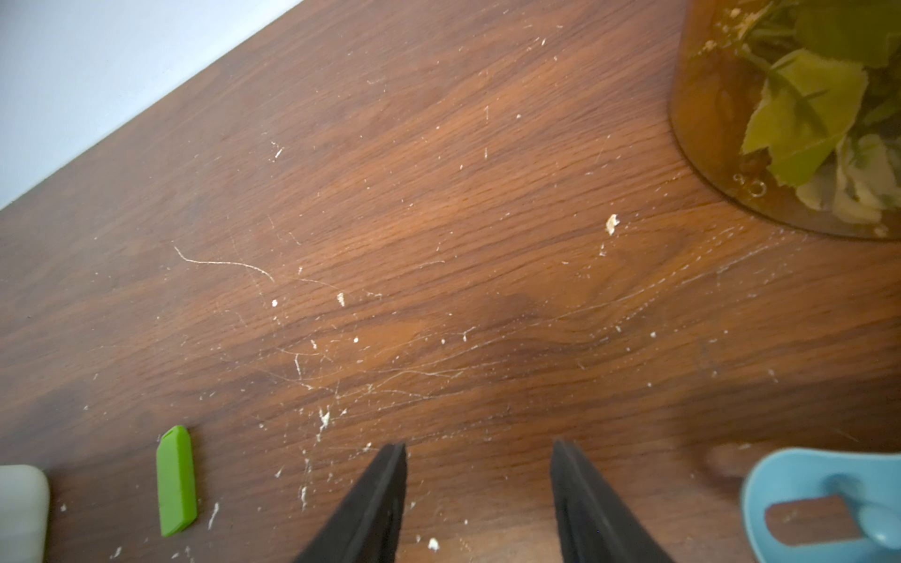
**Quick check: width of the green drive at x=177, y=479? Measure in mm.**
Around 25 millimetres, I'd say.

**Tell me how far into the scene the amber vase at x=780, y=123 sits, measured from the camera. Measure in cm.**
11.7 centimetres, roughly.

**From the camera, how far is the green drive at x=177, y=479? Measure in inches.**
Around 7.8 inches.

